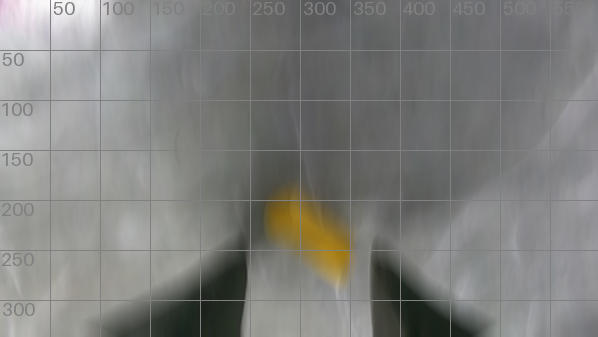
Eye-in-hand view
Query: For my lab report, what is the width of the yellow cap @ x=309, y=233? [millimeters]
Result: Approx. 12 millimetres.
